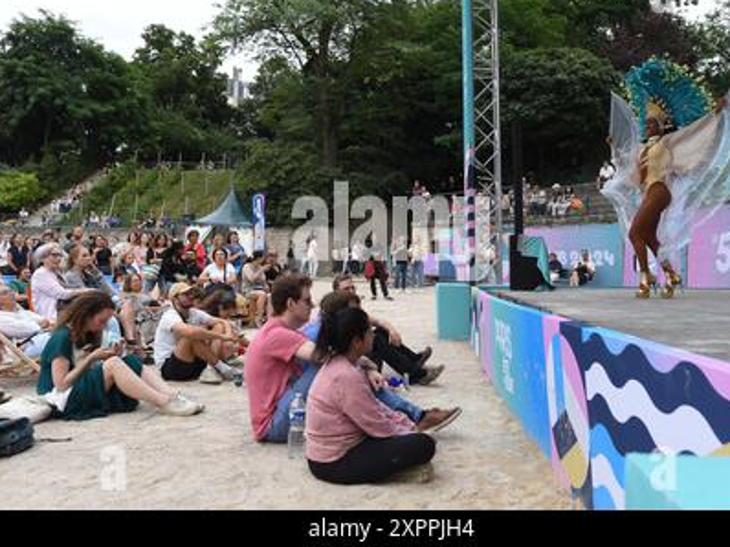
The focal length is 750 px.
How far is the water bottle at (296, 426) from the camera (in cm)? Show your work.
Endpoints: (298, 393), (295, 458)
Actual size: about 39.7 cm
Apparent size = sqrt((298 - 295)^2 + (458 - 393)^2) = 65 px
Distance from the camera = focal length * actual size / apparent size = 750 * 39.7 / 65 = 458.1 cm
